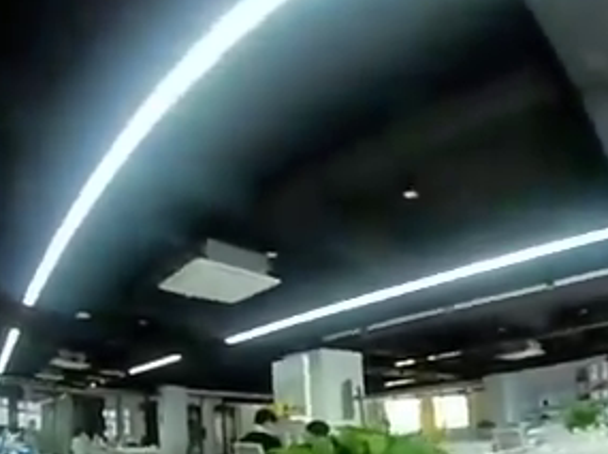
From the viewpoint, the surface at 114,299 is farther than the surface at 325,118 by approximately 2.28 meters.
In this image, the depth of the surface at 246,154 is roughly 2.99 meters.
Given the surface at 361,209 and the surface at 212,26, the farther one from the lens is the surface at 361,209.
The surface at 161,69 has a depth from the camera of 2.37 meters.
